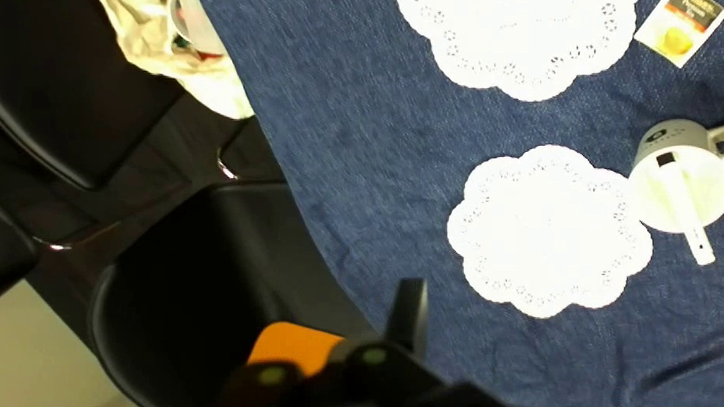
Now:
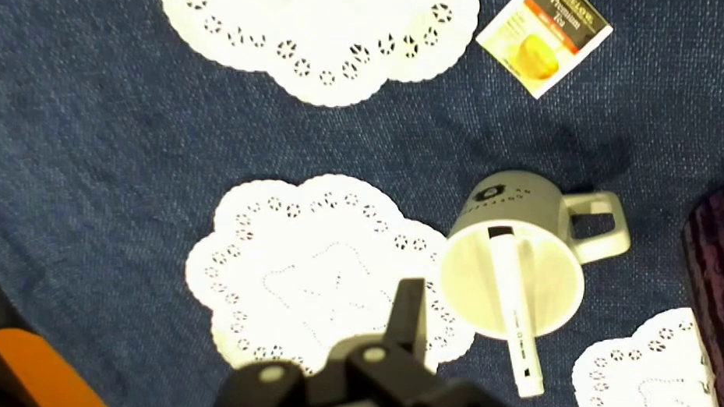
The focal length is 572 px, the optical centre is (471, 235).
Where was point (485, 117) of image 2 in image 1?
[645, 87]
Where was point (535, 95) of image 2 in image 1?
[679, 65]
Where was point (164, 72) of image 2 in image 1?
[431, 99]
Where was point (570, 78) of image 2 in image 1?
[702, 49]
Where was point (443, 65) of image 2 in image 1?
[614, 58]
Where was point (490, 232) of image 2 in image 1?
[659, 162]
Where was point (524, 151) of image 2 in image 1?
[675, 105]
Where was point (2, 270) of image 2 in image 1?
[326, 250]
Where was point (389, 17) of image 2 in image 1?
[575, 34]
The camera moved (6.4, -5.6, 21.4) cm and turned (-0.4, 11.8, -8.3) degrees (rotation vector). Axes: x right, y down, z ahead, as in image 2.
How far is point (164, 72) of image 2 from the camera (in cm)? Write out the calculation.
In image 1: (431, 99)
Lens distortion: small
Corrected for the turn = (431, 99) rotated by (0.4, -11.8, 8.3) degrees = (331, 77)
Parallax in x = 331 - 164 = 167 px
Pixels from centre = 331 - 471 = -140 px
Depth = (focal length · move right - pixels from centre · move ahead) / parallax = (572 · 6.4 - (-140) · 21.4) / 167 = (3660.8 - (-2996)) / 167 = 6656.8 / 167 = 39.9 cm
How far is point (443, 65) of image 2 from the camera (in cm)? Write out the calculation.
In image 1: (614, 58)
Lens distortion: small
Corrected for the turn = (614, 58) rotated by (0.4, -11.8, 8.3) degrees = (517, 73)
Parallax in x = 517 - 443 = 74 px
Pixels from centre = 517 - 471 = 46 px
Depth = (focal length · move right - pixels from centre · move ahead) / parallax = (572 · 6.4 - 46 · 21.4) / 74 = (3660.8 - 984.4) / 74 = 2676.4 / 74 = 36.2 cm
